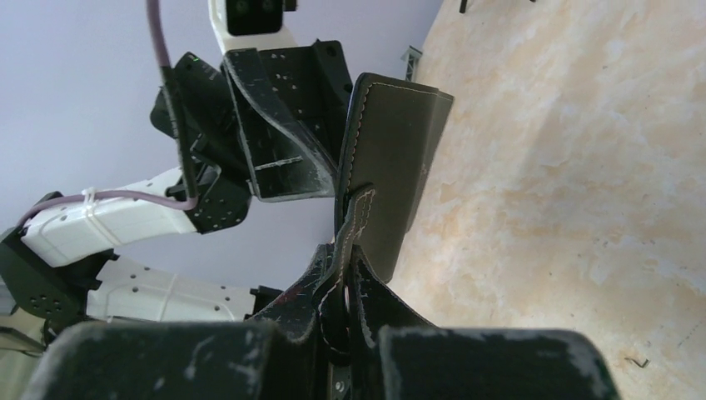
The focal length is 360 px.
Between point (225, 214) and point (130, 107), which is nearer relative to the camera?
point (225, 214)

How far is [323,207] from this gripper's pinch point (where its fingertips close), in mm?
677

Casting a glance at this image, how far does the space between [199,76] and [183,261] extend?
59.7cm

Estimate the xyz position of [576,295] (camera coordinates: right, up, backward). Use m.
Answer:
(0.157, -0.065, -0.251)

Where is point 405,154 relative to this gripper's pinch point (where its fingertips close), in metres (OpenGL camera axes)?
(0.026, 0.041, -0.005)

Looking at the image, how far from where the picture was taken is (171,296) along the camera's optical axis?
1.500ft

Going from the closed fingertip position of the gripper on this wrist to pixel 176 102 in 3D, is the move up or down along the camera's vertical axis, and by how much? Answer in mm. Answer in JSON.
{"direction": "up", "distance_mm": 101}

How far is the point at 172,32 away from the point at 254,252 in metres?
0.467

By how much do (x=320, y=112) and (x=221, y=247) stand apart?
0.623 m

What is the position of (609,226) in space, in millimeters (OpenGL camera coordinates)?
(178, -16, -247)

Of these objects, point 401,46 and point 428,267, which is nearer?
point 428,267

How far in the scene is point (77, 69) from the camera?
0.634 metres

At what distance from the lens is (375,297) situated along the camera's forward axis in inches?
3.57

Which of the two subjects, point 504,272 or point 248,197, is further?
point 248,197

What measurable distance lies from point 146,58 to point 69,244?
1.377 ft

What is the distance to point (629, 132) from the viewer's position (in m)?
0.258

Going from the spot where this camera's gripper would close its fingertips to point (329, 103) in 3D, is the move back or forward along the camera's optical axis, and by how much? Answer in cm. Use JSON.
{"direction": "forward", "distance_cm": 10.3}

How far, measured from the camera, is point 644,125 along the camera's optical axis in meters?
0.250

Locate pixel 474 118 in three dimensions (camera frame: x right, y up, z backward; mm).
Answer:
(151, 104, -448)

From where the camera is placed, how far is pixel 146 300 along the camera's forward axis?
44.3 centimetres

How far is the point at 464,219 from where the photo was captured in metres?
0.397

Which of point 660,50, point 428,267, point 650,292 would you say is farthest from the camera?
point 428,267

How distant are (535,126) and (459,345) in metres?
0.367

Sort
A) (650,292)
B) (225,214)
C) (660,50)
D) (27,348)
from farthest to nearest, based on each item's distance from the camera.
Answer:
(27,348), (225,214), (660,50), (650,292)

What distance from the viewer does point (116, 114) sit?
0.670 metres

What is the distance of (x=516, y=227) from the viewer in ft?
1.061

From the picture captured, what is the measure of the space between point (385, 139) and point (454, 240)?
27.9 centimetres
